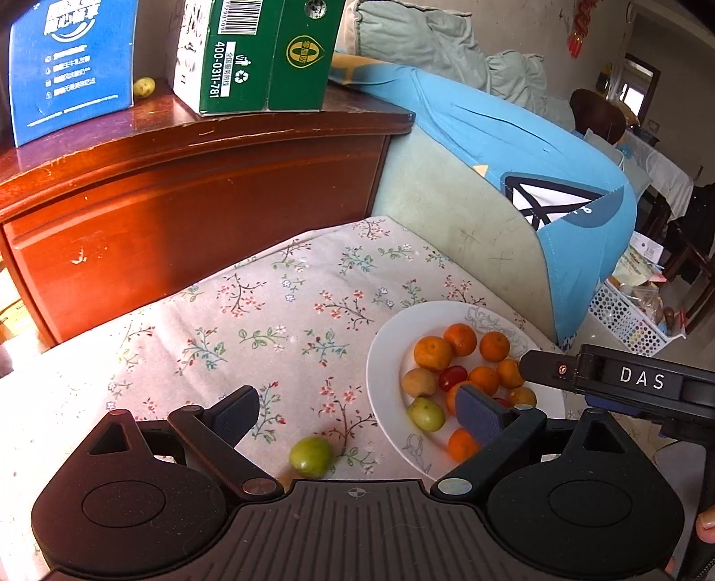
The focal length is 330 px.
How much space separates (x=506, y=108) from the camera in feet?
0.973

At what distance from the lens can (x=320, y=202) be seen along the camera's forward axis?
0.391m

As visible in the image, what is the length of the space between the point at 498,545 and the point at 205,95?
292 millimetres

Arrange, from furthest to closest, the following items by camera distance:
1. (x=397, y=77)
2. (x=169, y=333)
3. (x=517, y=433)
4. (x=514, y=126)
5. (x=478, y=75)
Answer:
(x=478, y=75)
(x=397, y=77)
(x=514, y=126)
(x=169, y=333)
(x=517, y=433)

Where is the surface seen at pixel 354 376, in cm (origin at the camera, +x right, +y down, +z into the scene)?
(-0.4, 5.8, 28.5)

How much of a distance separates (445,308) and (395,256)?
0.101m

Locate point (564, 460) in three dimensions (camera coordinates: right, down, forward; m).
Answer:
(0.048, 0.035, 0.062)

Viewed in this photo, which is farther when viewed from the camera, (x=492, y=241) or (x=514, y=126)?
(x=492, y=241)

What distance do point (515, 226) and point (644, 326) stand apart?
99.1cm

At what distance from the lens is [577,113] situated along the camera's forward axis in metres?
1.328

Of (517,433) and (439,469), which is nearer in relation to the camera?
(517,433)

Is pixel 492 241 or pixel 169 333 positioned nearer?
pixel 169 333

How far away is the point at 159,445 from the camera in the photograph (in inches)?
3.20

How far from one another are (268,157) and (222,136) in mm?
67

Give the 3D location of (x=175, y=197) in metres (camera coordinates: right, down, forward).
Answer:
(-0.160, -0.098, 0.249)

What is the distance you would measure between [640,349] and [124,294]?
1.434 metres

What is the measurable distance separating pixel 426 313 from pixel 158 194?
0.913 ft

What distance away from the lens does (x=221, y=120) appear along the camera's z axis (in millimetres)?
218

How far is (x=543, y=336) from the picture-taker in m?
0.354

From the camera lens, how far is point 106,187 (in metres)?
0.194

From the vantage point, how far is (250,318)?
30.4 centimetres

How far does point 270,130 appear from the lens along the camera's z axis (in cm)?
25.5

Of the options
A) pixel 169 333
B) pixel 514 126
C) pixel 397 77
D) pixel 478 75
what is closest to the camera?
pixel 169 333
